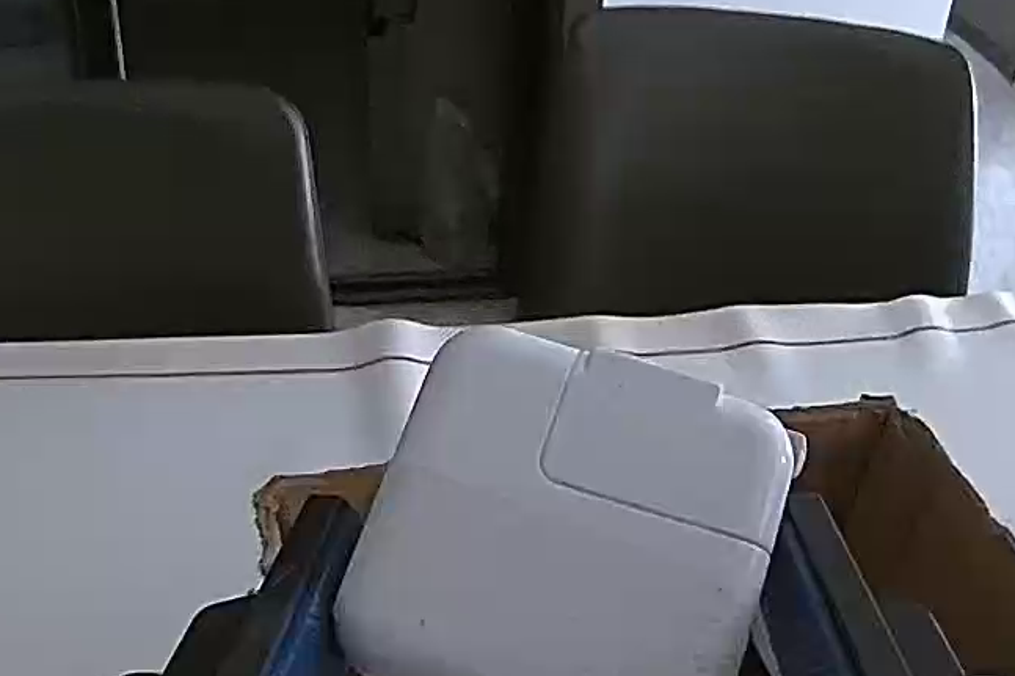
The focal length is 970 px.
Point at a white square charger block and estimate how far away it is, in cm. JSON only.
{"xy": [557, 570], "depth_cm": 9.8}
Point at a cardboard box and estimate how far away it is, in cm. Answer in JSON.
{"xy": [915, 527], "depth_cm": 34.2}
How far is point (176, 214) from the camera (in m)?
0.576
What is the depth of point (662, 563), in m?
0.098
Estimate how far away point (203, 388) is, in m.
0.527
